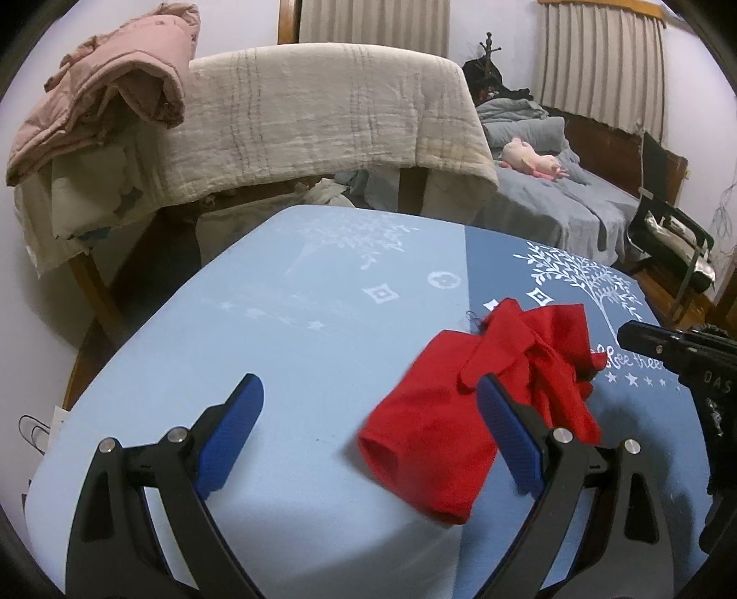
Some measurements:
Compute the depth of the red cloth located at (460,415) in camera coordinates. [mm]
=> Roughly 148 millimetres.
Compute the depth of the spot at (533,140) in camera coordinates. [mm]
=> Roughly 1218 millimetres.
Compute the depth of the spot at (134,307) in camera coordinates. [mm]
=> Roughly 925 millimetres.
